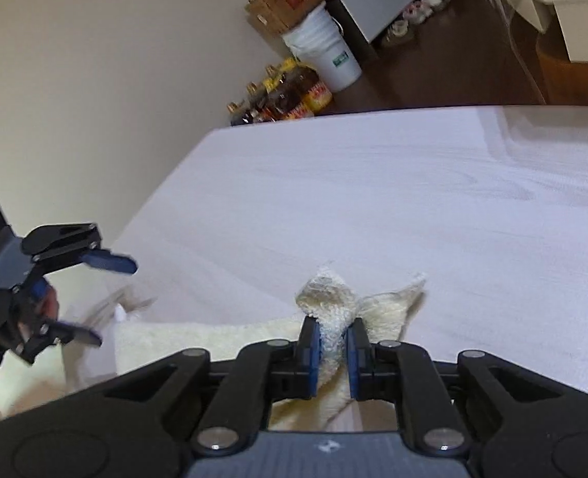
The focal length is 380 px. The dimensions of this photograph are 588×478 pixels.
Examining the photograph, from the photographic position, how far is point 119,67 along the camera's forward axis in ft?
5.316

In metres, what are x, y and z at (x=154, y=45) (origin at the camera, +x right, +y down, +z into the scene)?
(-0.730, -0.970, 1.690)

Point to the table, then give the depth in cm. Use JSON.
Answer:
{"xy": [484, 208], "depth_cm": 16.7}

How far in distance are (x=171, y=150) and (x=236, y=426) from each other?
1991 millimetres

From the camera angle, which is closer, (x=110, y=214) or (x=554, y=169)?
(x=554, y=169)

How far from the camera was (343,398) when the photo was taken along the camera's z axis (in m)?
0.146

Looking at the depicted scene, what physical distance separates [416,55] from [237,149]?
70.02 inches

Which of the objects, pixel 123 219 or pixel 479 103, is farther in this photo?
pixel 123 219

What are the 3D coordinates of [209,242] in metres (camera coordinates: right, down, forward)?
(-0.072, 0.003, 0.325)

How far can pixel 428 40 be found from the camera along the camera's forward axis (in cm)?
185.6

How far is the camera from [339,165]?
0.273 m

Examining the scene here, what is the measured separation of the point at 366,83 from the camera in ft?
6.277

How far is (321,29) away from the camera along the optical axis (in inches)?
72.34

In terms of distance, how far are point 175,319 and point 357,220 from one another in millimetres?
160

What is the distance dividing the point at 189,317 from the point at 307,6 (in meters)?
1.994

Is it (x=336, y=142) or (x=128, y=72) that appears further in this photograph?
(x=128, y=72)

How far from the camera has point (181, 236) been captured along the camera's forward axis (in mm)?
375

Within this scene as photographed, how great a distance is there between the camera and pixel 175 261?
34.9cm
